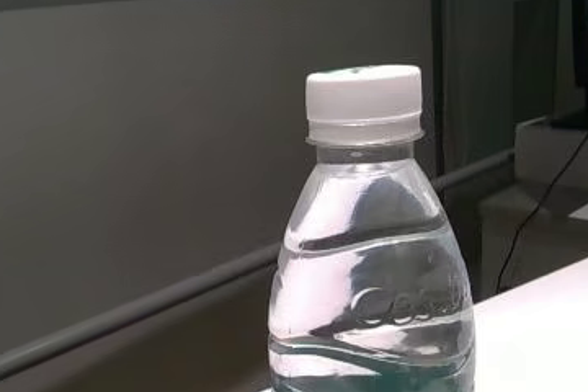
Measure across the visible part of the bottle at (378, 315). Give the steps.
True size ≈ 5.9 cm
Opposite edges: (268, 315), (472, 315)
Size in pixels = 472 - 268 = 204 px
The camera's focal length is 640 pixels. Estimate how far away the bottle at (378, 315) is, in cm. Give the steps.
Depth = focal length * true size / size in pixels = 640 * 5.9 / 204 = 18.5 cm
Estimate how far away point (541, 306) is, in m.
0.509
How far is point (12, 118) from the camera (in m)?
0.754
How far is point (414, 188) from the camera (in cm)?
17.5
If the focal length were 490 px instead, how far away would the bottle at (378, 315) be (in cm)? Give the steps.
Depth = focal length * true size / size in pixels = 490 * 5.9 / 204 = 14.2 cm
